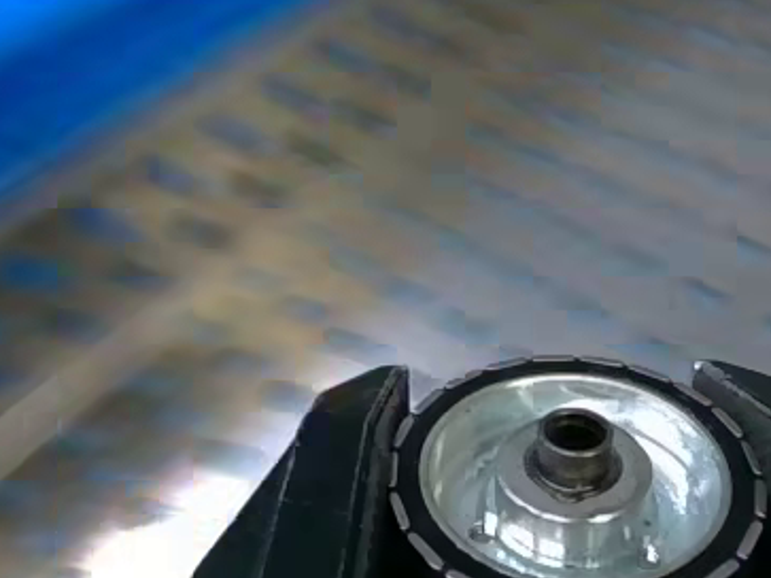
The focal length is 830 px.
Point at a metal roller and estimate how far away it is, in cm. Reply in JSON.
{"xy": [580, 502], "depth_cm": 7.4}
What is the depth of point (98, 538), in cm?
13.3
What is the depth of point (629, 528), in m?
0.07
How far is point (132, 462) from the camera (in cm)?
14.1
